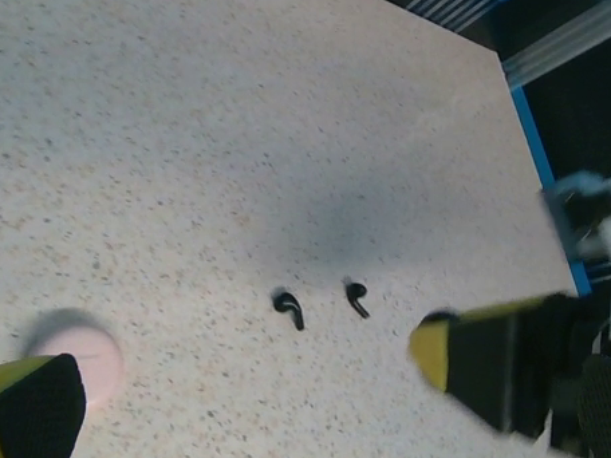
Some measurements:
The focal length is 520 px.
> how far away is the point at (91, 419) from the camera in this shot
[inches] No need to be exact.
about 12 inches
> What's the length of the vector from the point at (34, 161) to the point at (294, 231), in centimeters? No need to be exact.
about 20 centimeters
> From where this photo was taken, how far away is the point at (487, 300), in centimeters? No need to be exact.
about 57 centimeters
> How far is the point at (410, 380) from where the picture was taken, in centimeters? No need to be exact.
about 46 centimeters
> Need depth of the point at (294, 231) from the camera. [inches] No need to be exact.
about 17 inches
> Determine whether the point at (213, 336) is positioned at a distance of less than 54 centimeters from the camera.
yes
